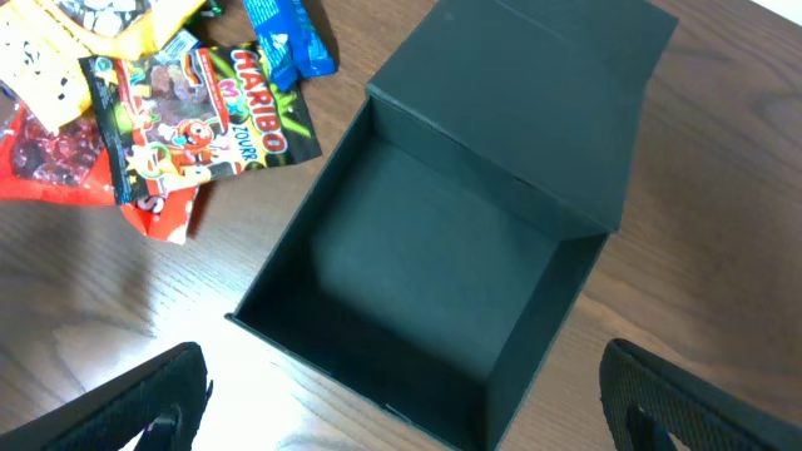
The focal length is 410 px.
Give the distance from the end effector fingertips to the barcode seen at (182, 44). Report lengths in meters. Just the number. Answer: 0.352
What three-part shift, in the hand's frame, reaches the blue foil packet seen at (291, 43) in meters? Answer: 0.090 to the left, 0.068 up and 0.294 forward
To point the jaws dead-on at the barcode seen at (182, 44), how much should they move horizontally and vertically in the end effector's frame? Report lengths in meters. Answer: 0.181 to the left and 0.068 up
